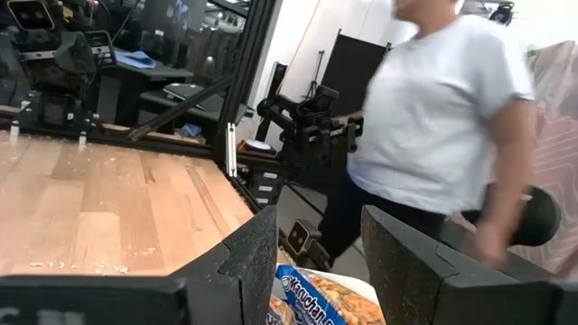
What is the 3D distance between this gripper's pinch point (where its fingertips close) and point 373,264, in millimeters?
26

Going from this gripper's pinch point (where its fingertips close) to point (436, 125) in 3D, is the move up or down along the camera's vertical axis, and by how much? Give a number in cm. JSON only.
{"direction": "up", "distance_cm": 11.7}

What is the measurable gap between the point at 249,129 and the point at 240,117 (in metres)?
0.06

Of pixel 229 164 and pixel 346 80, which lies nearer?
pixel 229 164

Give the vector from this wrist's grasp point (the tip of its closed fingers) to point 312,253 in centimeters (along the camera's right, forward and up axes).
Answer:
(2.5, 37.1, -12.5)

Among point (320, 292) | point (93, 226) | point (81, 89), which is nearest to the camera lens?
point (320, 292)

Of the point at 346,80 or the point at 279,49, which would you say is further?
the point at 279,49

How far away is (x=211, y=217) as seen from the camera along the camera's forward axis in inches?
20.50

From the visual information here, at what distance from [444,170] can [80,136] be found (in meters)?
0.84

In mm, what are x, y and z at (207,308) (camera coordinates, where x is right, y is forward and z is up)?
(-12, 42, -21)

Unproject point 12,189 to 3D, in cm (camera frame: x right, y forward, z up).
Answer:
(-39.6, 41.1, -3.3)

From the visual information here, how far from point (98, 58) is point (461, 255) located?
23.30 inches

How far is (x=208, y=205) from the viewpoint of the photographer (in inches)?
22.10

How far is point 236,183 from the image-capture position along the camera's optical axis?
700 mm

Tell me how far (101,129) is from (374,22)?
118.56 inches

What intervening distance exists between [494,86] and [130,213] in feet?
2.45

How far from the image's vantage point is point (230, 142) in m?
0.78

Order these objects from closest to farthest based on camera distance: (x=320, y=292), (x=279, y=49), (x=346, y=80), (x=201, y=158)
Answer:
(x=320, y=292) → (x=201, y=158) → (x=346, y=80) → (x=279, y=49)

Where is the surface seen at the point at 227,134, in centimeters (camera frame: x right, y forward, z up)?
(-17.4, 79.0, 8.5)

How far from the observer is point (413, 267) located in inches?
2.70

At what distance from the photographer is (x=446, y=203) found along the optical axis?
73.1 cm

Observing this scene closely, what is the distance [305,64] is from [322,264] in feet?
9.78

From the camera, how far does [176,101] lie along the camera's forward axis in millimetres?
1101

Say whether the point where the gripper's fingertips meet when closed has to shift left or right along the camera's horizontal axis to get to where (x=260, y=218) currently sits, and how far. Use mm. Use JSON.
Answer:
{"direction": "left", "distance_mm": 20}

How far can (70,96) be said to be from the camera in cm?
60.3

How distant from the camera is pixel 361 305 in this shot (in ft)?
0.71

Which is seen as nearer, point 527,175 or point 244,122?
point 527,175
